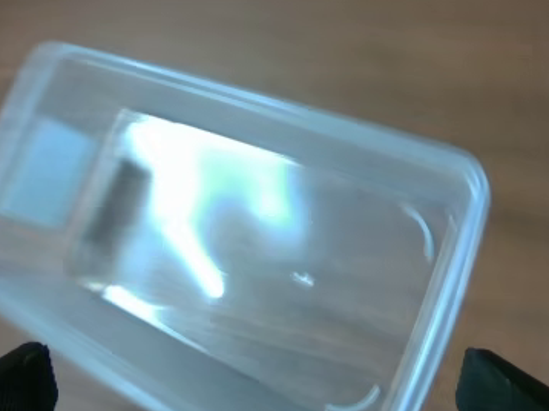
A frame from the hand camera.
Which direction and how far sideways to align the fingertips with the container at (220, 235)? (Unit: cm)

2.9 cm left

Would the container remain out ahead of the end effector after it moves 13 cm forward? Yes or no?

yes

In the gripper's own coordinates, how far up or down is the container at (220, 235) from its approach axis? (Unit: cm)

12.3 cm down

